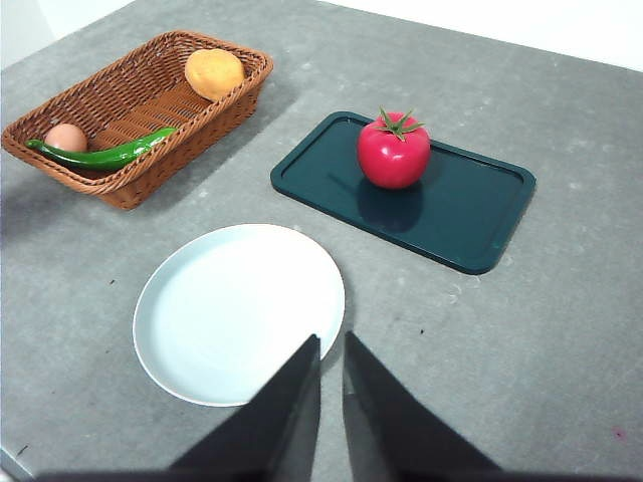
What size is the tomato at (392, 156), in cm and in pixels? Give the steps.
Actual size ≈ 8.3 cm
Edge pixels: (388, 188), (398, 112)
Size in pixels = sqrt((398 - 388)^2 + (188 - 112)^2) = 77 px
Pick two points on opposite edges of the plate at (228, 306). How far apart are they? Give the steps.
Actual size ≈ 18.5 cm
Edge pixels: (143, 367), (329, 255)
Size in pixels = sqrt((329 - 143)^2 + (367 - 255)^2) = 217 px
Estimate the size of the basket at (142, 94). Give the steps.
Actual size ≈ 29.1 cm
Edge pixels: (53, 177), (257, 51)
Size in pixels = sqrt((257 - 53)^2 + (177 - 51)^2) = 240 px
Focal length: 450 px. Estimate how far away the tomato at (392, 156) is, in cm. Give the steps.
Distance = focal length * actual size / size in pixels = 450 * 8.3 / 77 = 48.5 cm
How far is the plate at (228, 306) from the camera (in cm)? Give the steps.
Distance = focal length * actual size / size in pixels = 450 * 18.5 / 217 = 38.4 cm
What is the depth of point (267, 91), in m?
0.649
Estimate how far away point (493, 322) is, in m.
0.398
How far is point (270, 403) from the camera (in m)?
0.085
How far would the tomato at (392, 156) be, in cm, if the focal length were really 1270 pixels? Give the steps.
Distance = focal length * actual size / size in pixels = 1270 * 8.3 / 77 = 136.9 cm
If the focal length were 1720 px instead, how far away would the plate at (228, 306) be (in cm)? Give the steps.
Distance = focal length * actual size / size in pixels = 1720 * 18.5 / 217 = 146.6 cm
